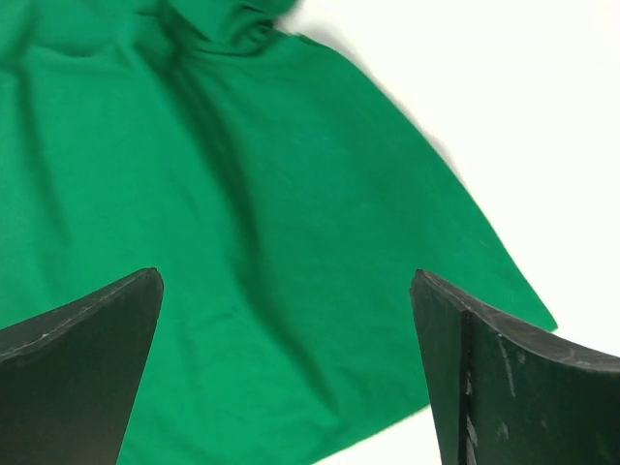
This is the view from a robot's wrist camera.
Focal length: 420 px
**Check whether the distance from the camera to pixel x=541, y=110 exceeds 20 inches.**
nope

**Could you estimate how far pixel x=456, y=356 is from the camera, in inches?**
4 inches

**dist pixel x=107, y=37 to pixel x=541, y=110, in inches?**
13 inches

